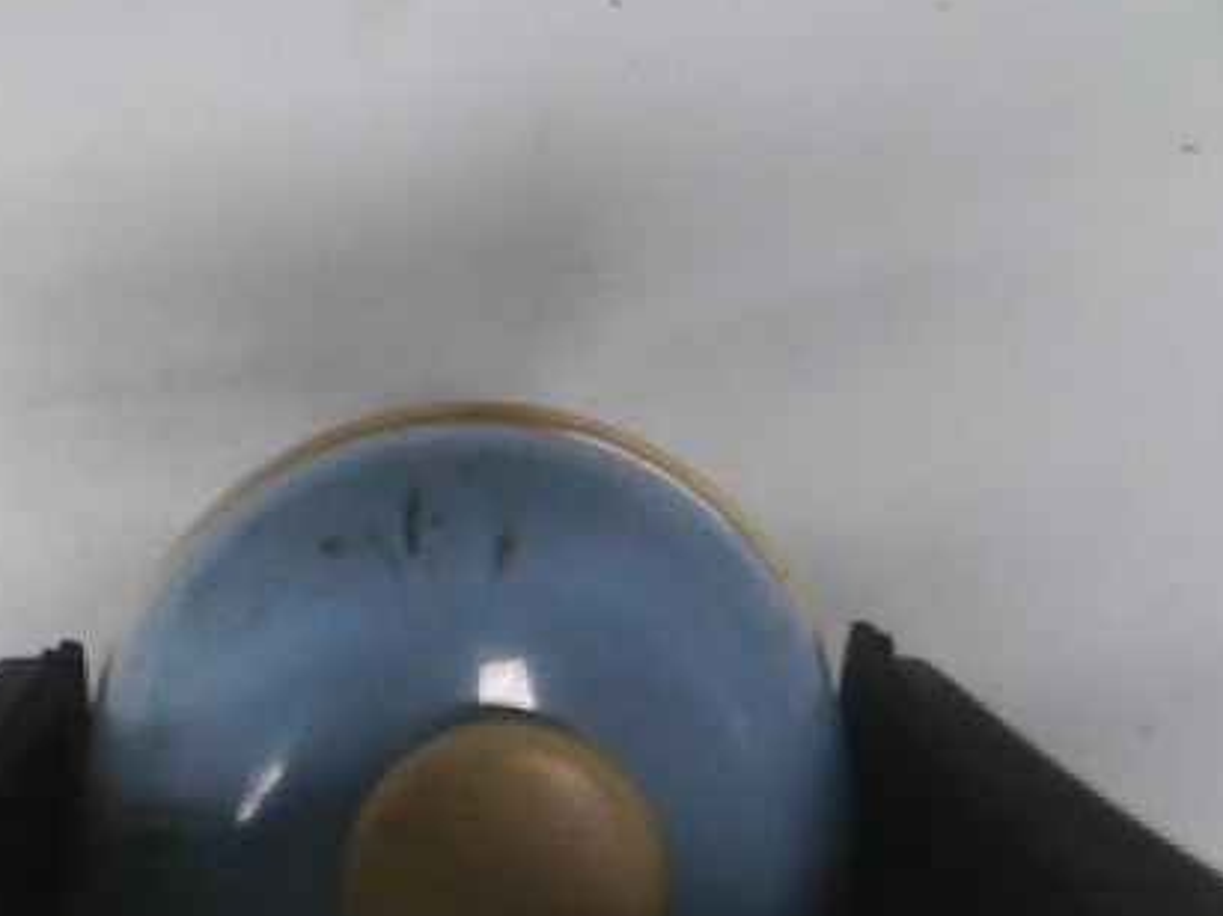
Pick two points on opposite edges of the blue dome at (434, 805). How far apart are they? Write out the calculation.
Actual size: about 5.2 cm
Edges: (87, 815), (846, 794)
Size in the image = sqrt((846 - 87)^2 + (815 - 794)^2) = 759 px
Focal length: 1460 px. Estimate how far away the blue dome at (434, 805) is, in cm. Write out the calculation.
Distance = focal length * actual size / size in the image = 1460 * 5.2 / 759 = 10.0 cm
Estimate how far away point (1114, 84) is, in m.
0.19
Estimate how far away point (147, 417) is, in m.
0.18
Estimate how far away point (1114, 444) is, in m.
0.19
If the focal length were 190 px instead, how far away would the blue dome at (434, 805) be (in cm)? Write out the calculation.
Distance = focal length * actual size / size in the image = 190 * 5.2 / 759 = 1.3 cm
